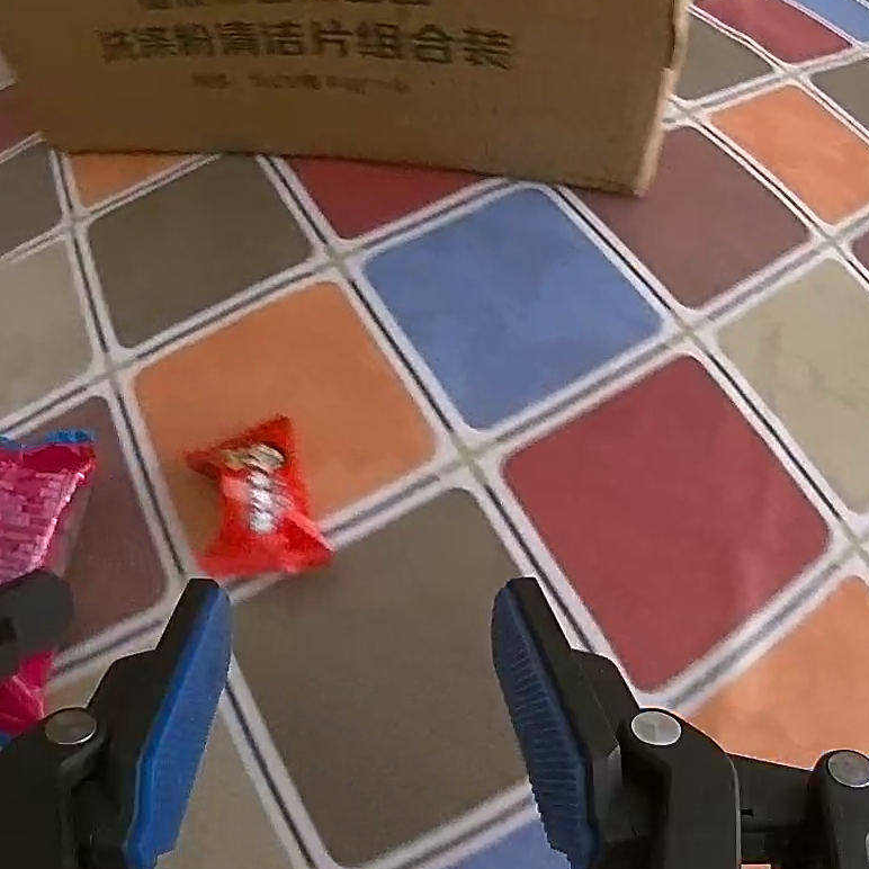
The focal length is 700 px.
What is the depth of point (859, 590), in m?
0.135
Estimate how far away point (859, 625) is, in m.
0.131
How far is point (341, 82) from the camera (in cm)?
19.5
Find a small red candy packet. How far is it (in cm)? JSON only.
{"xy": [267, 519], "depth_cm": 15.2}
